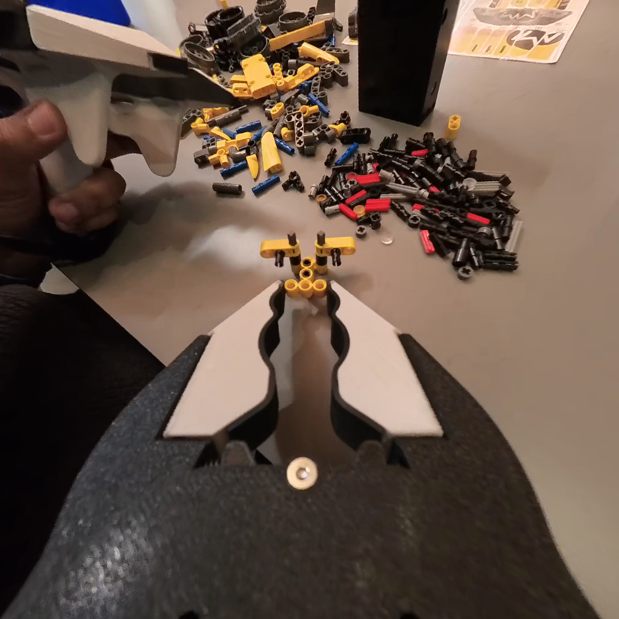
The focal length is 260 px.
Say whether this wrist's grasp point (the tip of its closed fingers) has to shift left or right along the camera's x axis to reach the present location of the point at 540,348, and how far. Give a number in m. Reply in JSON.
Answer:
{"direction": "right", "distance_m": 0.115}

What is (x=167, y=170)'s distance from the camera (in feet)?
0.601

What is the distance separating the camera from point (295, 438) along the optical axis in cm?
13.4

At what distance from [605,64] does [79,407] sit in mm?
430

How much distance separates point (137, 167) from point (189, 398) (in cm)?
27.4

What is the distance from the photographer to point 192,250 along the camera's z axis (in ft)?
0.644

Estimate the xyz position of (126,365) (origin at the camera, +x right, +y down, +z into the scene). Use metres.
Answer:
(-0.118, 0.036, 0.167)

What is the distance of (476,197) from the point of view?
0.532 ft

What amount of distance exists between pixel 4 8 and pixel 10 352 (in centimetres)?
16.0

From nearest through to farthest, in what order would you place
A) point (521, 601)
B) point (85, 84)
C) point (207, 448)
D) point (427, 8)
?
point (521, 601), point (207, 448), point (85, 84), point (427, 8)

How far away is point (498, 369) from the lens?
0.424ft

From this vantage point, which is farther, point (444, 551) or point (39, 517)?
point (39, 517)

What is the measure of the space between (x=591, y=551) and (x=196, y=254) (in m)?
0.252

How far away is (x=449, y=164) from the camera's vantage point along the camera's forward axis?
0.173m

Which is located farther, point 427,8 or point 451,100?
point 451,100

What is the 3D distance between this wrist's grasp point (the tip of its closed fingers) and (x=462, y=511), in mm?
120

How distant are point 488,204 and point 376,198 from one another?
0.227 feet

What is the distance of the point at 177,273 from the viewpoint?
19.0 cm

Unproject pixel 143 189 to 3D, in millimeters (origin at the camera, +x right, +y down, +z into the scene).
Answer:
(-150, -109, 235)

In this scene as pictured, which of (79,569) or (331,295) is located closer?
(79,569)

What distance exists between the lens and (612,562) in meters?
0.097

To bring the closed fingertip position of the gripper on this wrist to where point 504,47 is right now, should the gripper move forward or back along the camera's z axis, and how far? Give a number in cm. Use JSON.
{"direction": "forward", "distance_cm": 6.8}

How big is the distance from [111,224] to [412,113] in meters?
0.255

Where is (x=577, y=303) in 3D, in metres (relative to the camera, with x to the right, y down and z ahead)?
(0.138, -0.003, 0.134)

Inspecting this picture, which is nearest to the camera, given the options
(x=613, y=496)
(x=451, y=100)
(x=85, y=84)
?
(x=613, y=496)

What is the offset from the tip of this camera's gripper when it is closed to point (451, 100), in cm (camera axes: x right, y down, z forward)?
(11.4, -15.3, 5.6)

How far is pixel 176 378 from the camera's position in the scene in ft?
0.254
